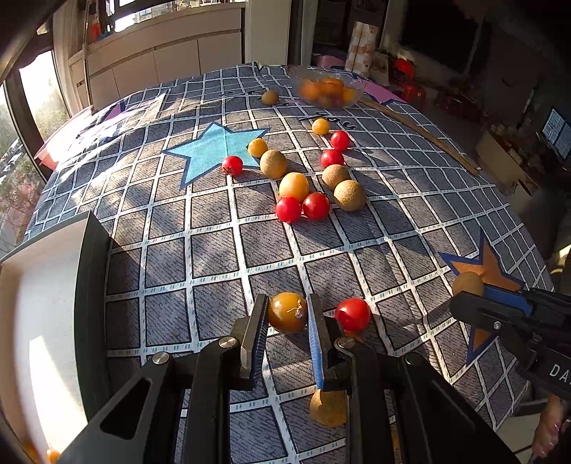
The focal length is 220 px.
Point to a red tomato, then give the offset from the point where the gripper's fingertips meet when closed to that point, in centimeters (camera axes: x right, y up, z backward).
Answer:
(353, 314), offset (3.8, -0.7, 1.1)

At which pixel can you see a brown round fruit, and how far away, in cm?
[328,407], 8.7 cm

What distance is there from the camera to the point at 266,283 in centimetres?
14.4

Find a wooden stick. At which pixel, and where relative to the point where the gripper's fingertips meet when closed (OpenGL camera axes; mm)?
(422, 132), offset (233, 229, -164)

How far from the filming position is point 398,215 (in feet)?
0.61

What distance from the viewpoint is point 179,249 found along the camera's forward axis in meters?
0.15

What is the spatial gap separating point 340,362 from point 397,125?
0.37m

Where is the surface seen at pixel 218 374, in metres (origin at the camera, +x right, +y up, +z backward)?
(-0.023, -0.043, -0.061)

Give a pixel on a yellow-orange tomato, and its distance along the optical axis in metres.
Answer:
(287, 314), 0.107 metres

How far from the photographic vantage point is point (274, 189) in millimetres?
191

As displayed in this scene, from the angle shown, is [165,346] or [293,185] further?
[293,185]

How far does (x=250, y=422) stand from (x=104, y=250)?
174mm

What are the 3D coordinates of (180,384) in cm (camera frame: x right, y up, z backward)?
(-4.1, -5.3, -6.3)

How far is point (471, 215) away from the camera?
7.90 inches

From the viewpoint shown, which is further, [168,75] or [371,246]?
[168,75]

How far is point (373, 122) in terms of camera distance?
0.957 feet

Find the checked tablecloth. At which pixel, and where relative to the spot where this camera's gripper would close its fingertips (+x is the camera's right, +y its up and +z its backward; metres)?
[214,232], offset (-0.056, 0.044, -0.034)

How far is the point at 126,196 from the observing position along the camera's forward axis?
0.18 m

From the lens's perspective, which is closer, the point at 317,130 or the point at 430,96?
the point at 317,130

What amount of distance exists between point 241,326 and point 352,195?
0.13m

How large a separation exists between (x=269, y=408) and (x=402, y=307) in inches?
4.37

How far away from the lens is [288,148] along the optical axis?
229mm
